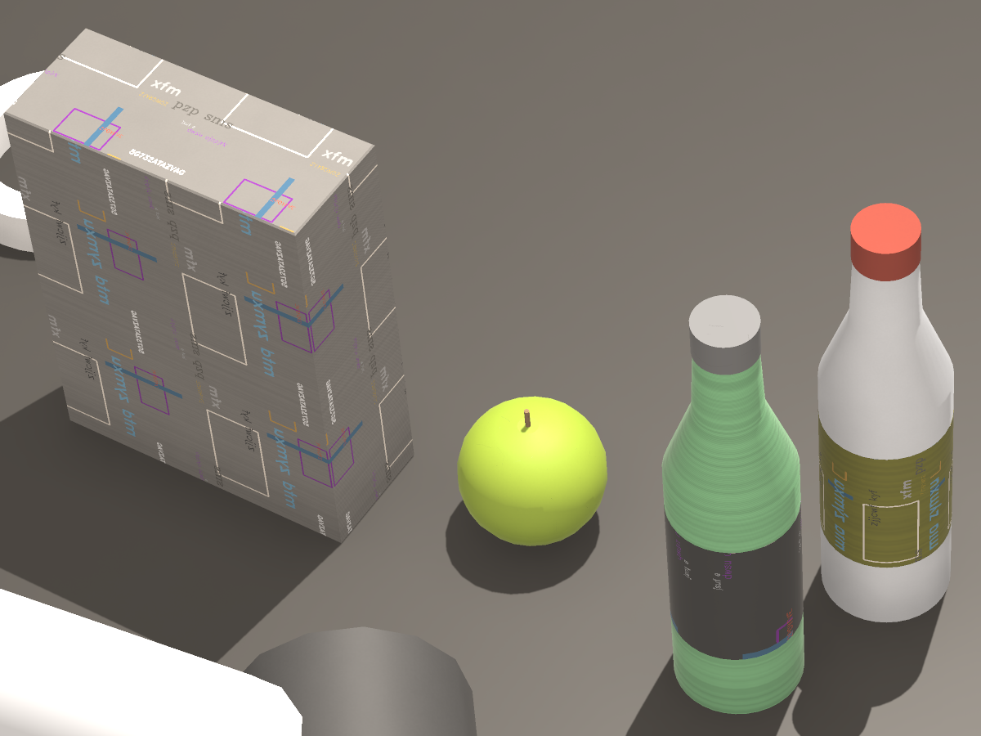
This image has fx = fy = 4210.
**Question:** which one is more distant the surface at (380, 154) or the bottle at (885, 433)
**Answer:** surface at (380, 154)

**Question:** How far back from the lens is the surface at (427, 76) (centimeters)? Leave out the unit.
**Answer:** 220

**Question:** What's the range from the camera to the box at (215, 280) (centimeters)? Leave out the unit.
**Answer:** 190

**Question:** How far is the surface at (138, 462) from where the picture was taken (centimeters)? Leave out the unit.
**Answer:** 204

**Question:** I'm checking: the surface at (74, 347) further than 100 cm from the camera?
**Answer:** yes

**Question:** Find the distance between the box at (215, 280) and the bottle at (885, 433). I need it in centimeters. Leave out the unit.
**Answer:** 31

**Question:** distance from the surface at (427, 76) to the surface at (74, 347) (centimeters)? Leave out the unit.
**Answer:** 29

**Question:** What's the as-the-crow-flies distance from the surface at (894, 533) to the surface at (903, 373) (centimeters)? Leave out the unit.
**Answer:** 10

